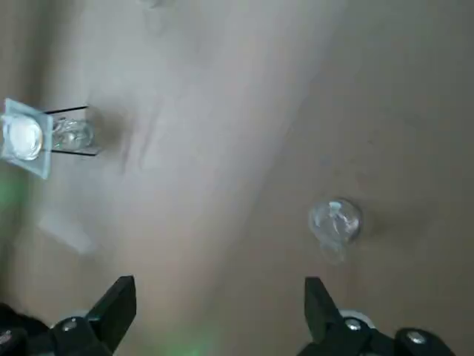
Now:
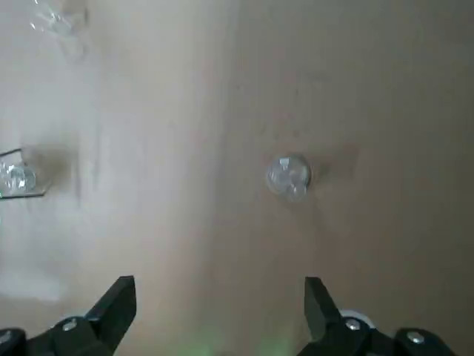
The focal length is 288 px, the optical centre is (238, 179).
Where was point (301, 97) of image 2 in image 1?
[381, 138]
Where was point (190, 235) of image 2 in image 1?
[213, 241]
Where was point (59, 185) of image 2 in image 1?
[109, 151]
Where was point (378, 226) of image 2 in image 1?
[422, 313]
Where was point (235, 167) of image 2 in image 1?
[279, 190]
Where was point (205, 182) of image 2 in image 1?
[244, 195]
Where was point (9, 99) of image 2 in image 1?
[89, 57]
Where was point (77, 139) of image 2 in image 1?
[135, 112]
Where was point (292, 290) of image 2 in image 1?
[299, 336]
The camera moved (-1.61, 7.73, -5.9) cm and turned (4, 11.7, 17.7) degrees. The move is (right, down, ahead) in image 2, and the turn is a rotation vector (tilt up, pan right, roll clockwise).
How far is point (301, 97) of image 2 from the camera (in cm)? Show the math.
Same point in image 1: (381, 138)
Lens distortion: small
With the camera's turn undone = (381, 138) rotated by (-4, -11.7, -17.7) degrees = (299, 131)
Shift in y = 131 − 97 = 34 px
Pixels from centre = 131 − 179 = -48 px
Depth = (focal length × move down − pixels from centre × move ahead) ÷ shift = (288 × 7.73 − (-48) × (-5.9)) ÷ 34 = (2226.24 − 283.2) ÷ 34 = 1943.04 ÷ 34 = 57.1 cm
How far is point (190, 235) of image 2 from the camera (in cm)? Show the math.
Same point in image 1: (213, 241)
Lens distortion: small
With the camera's turn undone = (213, 241) rotated by (-4, -11.7, -17.7) degrees = (176, 279)
Shift in y = 279 − 235 = 44 px
Pixels from centre = 279 − 179 = 100 px
Depth = (focal length × move down − pixels from centre × move ahead) ÷ shift = (288 × 7.73 − 100 × (-5.9)) ÷ 44 = (2226.24 − (-590)) ÷ 44 = 2816.24 ÷ 44 = 64.0 cm
